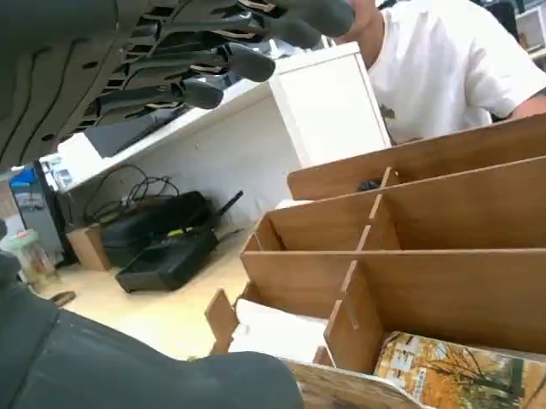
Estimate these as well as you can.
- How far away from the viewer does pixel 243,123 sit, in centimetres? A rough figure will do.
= 75
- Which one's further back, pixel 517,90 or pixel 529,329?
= pixel 517,90
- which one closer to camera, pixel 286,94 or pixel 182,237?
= pixel 286,94
